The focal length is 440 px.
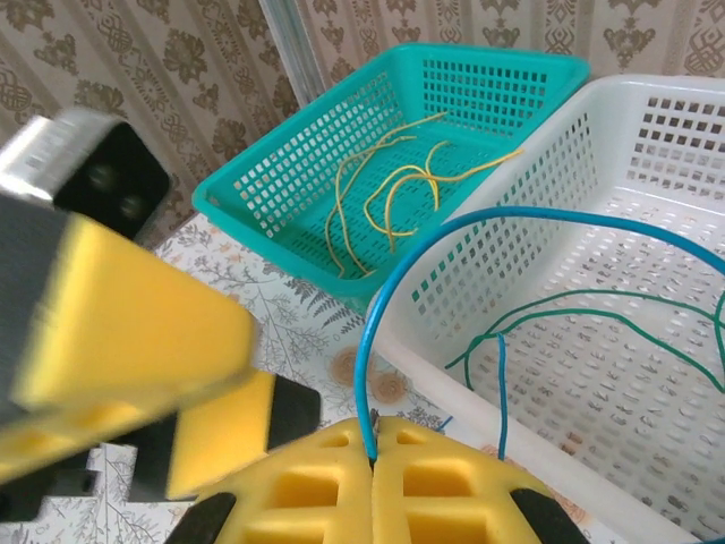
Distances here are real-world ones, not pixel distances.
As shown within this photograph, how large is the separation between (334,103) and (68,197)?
42.8cm

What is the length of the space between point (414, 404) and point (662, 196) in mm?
306

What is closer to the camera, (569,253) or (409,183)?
(569,253)

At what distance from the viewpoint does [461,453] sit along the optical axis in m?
0.073

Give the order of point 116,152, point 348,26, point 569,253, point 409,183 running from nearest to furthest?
point 116,152
point 569,253
point 409,183
point 348,26

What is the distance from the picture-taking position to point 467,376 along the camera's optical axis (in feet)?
1.120

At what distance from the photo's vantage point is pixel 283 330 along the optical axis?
0.437m

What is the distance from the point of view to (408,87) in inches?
22.98

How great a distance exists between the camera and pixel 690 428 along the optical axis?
28.4cm

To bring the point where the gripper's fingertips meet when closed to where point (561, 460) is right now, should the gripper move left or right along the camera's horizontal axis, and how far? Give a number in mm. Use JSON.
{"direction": "right", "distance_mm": 89}

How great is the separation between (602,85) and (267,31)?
0.533 metres

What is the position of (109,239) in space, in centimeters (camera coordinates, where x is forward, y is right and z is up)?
(8.1, -4.7, 0.6)

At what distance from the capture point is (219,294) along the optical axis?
0.309ft

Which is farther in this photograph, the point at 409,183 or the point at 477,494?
the point at 409,183

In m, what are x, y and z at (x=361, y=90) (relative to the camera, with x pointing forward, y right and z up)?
(0.549, -0.005, 0.226)

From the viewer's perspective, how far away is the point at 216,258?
54.1 centimetres

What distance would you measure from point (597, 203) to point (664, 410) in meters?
0.213

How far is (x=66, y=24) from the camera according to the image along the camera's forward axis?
0.508m

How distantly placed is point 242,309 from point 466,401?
167 millimetres

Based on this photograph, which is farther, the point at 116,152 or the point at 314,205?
the point at 314,205

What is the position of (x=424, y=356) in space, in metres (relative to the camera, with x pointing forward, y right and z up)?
(0.320, 0.042, -0.061)

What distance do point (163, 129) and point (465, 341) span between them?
0.529 metres

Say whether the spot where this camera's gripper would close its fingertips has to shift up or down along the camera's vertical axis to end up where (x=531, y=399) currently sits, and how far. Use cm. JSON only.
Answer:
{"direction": "down", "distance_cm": 5.8}

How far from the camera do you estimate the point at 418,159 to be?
55.8cm

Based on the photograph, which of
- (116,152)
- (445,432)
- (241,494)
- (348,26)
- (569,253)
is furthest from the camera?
(348,26)

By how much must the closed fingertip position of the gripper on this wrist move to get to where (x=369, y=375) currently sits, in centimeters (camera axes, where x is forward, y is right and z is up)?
(28.5, 0.2, -5.3)

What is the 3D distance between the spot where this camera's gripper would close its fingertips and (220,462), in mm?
90
